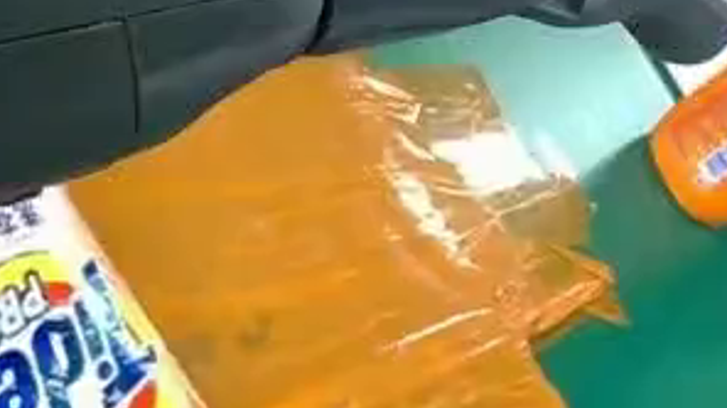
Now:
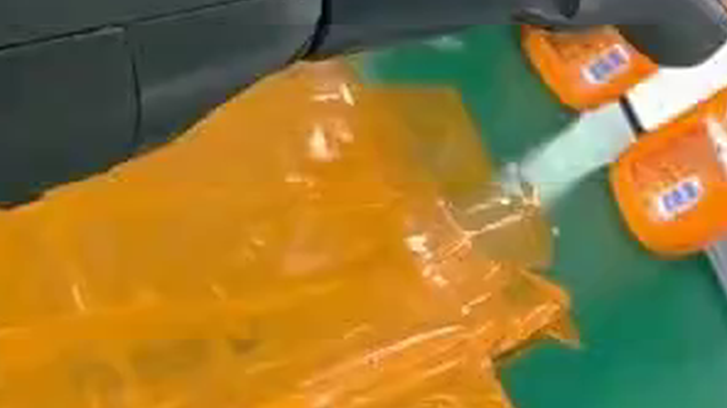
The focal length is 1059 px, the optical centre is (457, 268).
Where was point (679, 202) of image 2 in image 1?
[724, 166]
